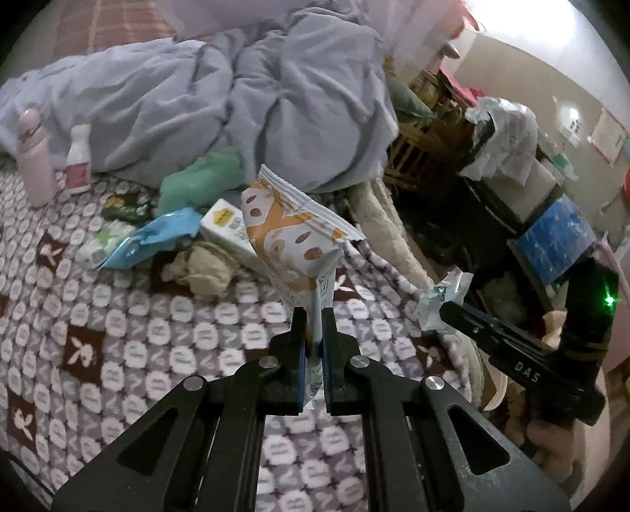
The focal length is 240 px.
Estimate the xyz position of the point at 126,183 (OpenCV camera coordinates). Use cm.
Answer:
(-29.9, -11.9, 29.5)

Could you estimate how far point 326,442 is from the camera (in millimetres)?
164

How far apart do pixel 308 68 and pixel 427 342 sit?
15.22 inches

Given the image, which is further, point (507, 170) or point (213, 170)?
point (507, 170)

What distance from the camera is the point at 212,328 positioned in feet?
0.710

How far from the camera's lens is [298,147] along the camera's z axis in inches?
11.22

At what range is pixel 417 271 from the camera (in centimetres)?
29.9

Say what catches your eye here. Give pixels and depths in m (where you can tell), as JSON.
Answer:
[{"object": "pink flask", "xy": [36, 158]}, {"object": "green-and-white carton", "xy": [228, 232], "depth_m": 0.248}, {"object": "orange-and-white snack wrapper", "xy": [288, 236], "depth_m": 0.100}, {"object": "dark green packet", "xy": [126, 205], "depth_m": 0.255}, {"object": "rabbit-print blanket", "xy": [118, 355], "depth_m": 0.160}, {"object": "blue packet", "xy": [158, 236], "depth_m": 0.200}]

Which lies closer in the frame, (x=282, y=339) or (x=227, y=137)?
(x=282, y=339)

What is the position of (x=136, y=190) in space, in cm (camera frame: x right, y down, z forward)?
(-27.1, -10.4, 29.4)

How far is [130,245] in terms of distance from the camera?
0.188 meters

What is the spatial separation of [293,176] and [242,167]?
6.7 cm

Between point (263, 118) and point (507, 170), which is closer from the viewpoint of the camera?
point (263, 118)

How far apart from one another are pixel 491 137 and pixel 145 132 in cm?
118.9

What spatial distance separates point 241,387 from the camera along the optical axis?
0.065 meters

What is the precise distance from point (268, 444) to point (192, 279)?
16.6 cm

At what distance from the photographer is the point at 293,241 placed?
0.320ft

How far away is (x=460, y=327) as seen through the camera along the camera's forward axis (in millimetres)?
158
